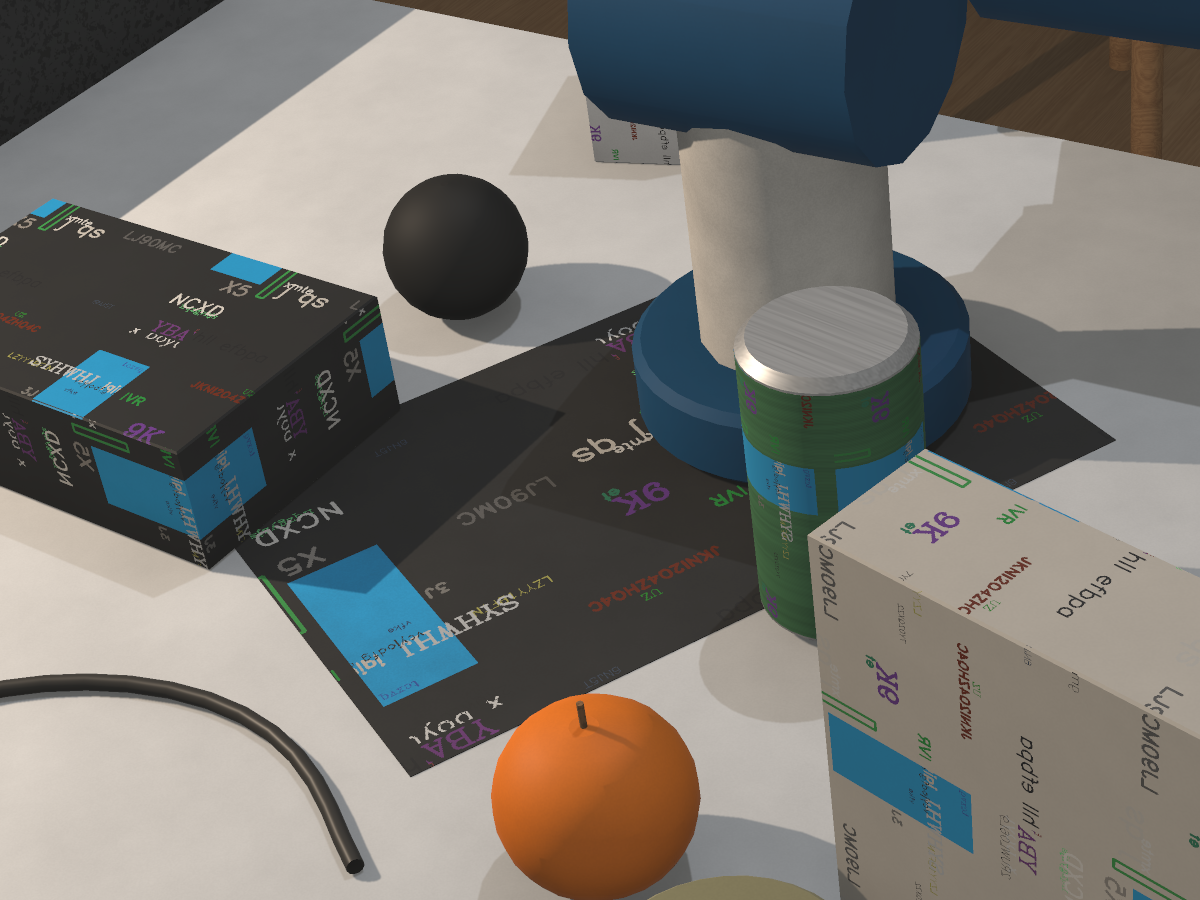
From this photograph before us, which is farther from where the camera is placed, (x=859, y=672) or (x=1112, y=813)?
(x=859, y=672)

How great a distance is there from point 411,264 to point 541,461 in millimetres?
122

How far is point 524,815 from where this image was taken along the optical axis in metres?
0.781

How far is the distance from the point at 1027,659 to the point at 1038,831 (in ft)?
0.212

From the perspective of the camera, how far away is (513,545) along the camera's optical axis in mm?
973

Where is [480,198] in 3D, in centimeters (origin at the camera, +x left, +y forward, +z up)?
(5.4, 107.9, 11.3)

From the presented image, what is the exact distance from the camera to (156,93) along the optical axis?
1341mm

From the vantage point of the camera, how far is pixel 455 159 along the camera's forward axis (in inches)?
48.76

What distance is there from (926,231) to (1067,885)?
1.609 feet

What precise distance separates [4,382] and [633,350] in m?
0.264

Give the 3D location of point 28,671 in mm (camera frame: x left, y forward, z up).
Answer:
(225, 947, -87)

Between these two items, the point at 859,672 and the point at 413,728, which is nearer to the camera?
the point at 859,672

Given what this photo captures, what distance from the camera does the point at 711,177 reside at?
3.084 ft

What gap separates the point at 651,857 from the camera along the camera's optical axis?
0.782 meters

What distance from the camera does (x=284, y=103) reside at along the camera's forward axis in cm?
131.2

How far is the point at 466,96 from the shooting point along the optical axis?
1.293 m

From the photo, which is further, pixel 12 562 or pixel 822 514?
pixel 12 562
